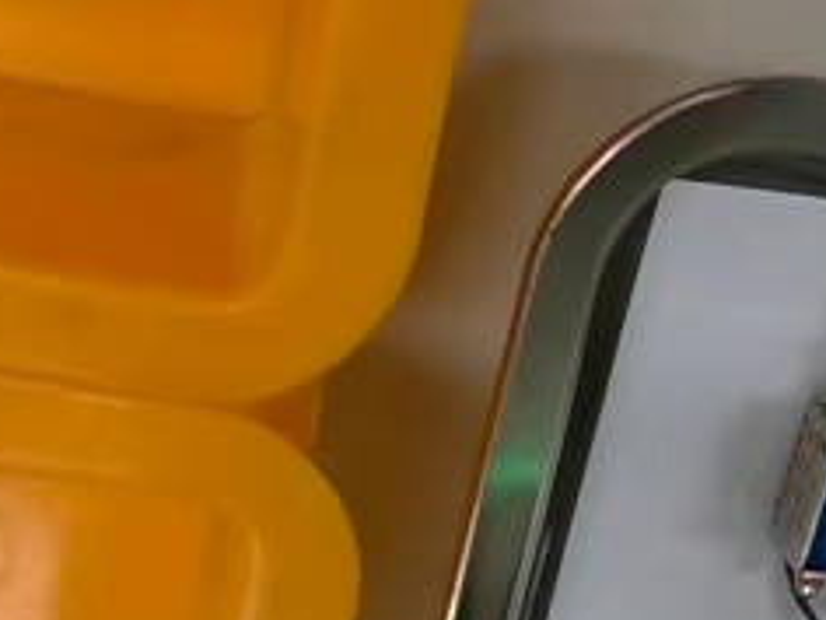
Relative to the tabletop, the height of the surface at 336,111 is 0.07 metres.
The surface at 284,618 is 0.07 metres above the tabletop.
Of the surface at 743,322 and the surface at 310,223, the surface at 310,223 is higher.
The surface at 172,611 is 0.00 metres above the tabletop.
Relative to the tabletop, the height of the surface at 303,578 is 0.07 metres.
